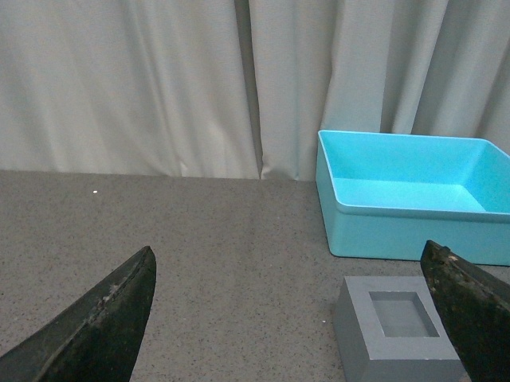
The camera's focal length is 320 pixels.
Query: What forward distance along the approach axis separates the fingertips from the square-recess cube (mm)?
Result: 118 millimetres
Query: Along the direction of approach, how far does the bin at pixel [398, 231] lie ahead of the tips (mm)?
Result: 262 millimetres
Query: What vertical offset, in the gripper frame, lies between the square-recess cube and the gripper's approach axis (mm)?
Result: down: 195 millimetres
Query: L/R offset to the square-recess cube from the tips (mm)?
Result: right: 128 millimetres
Query: Compared with the jaws, is the bin on the left or the right?
Result: right
